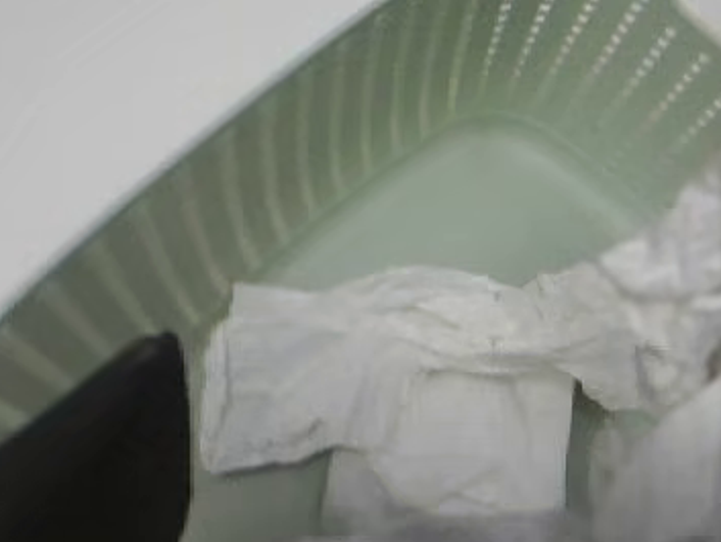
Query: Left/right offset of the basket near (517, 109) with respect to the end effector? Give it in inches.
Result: 0.7 in to the right
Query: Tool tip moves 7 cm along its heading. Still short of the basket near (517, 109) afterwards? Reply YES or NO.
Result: YES
